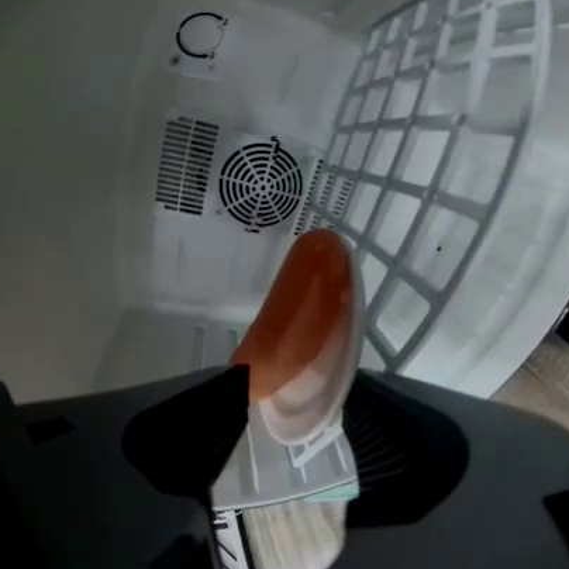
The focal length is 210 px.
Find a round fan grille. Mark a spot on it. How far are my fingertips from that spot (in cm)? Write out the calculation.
Where the fingertips would meet: pixel (280, 359), depth ≈ 10.7 cm
Round fan grille: pixel (259, 185), depth ≈ 19.0 cm
Forward = object depth - fingertip depth = 19.0 - 10.7 = 8.3 cm
Right of the fingertips ≈ -2.5 cm
Down from the fingertips ≈ -12.2 cm
Distance = √(forward² + right² + down²) = √(8.3² + (-2.5)² + (-12.2)²) = 15.0 cm
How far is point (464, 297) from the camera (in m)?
0.217
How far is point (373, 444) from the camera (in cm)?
6.4
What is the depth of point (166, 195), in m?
0.177
